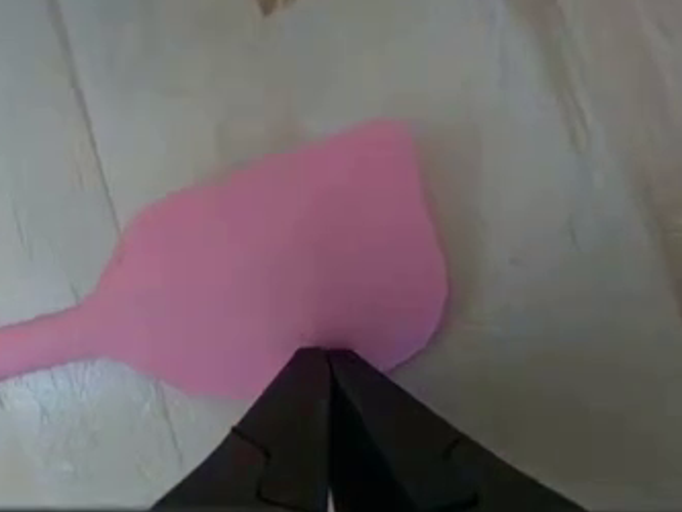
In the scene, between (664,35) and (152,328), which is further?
(152,328)

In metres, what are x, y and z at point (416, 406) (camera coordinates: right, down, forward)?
(0.009, 0.018, 0.080)

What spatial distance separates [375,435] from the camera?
73 millimetres

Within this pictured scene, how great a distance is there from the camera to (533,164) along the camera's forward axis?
99mm

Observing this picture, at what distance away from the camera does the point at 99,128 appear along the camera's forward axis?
0.430ft

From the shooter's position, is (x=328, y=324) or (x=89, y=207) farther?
(x=89, y=207)

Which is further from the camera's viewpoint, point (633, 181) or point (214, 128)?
point (214, 128)

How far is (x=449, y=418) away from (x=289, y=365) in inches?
1.09

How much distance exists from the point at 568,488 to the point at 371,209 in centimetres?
5.0

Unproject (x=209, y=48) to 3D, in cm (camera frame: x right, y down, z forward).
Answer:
(-2.4, -3.8, 12.1)

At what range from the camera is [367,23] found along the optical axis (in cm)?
10.9

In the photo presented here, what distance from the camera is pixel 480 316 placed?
0.102 metres

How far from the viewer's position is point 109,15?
0.426ft

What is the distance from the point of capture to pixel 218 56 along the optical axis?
0.120 m

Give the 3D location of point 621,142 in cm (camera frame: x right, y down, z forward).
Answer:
(3.8, -1.5, 9.5)

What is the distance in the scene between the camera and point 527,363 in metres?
0.100

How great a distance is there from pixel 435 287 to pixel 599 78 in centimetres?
3.7

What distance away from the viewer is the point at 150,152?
126 mm

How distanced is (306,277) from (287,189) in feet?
0.050

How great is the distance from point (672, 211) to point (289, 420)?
5.8cm

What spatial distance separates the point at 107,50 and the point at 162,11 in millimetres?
15
